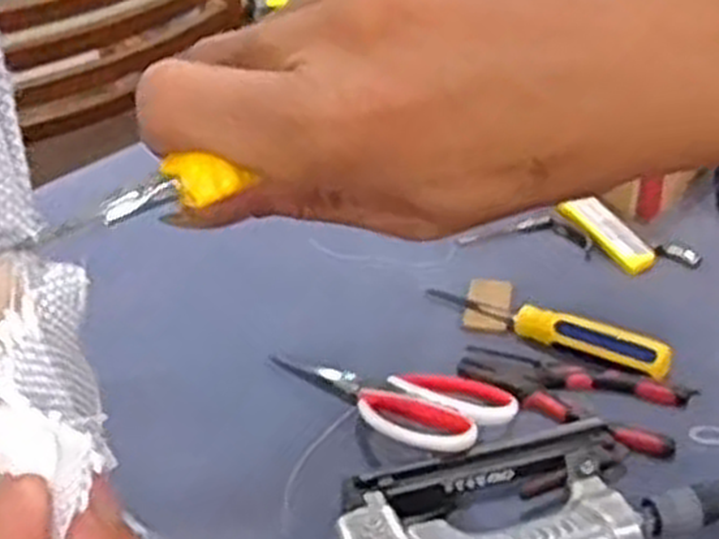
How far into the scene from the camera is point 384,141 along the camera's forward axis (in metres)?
0.225

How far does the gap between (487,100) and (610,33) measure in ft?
0.125

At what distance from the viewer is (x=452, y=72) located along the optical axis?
0.742 ft

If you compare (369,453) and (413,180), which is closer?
(413,180)

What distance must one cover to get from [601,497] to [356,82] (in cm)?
44.7

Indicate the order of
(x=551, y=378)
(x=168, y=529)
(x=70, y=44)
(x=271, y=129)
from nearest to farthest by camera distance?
1. (x=271, y=129)
2. (x=168, y=529)
3. (x=551, y=378)
4. (x=70, y=44)

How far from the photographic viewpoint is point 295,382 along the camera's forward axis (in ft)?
2.447

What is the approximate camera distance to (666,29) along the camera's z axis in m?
0.246

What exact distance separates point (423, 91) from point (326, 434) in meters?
0.495

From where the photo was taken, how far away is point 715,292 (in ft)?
2.565

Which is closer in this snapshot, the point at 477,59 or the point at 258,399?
the point at 477,59

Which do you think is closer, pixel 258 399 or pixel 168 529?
pixel 168 529

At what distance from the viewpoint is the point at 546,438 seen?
2.141 ft

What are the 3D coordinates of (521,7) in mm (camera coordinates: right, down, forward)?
(38, -61, 236)

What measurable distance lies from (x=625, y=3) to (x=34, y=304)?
0.156 m

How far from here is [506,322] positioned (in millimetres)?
779

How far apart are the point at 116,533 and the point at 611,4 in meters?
0.165

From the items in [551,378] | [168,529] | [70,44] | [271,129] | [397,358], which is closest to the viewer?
[271,129]

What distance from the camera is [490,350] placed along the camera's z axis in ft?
2.488

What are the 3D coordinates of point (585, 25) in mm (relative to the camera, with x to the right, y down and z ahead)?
(53, -58, 239)

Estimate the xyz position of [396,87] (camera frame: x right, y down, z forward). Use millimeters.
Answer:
(8, -40, 222)

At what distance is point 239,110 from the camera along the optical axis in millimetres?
222

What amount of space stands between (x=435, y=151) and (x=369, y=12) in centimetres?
3.4
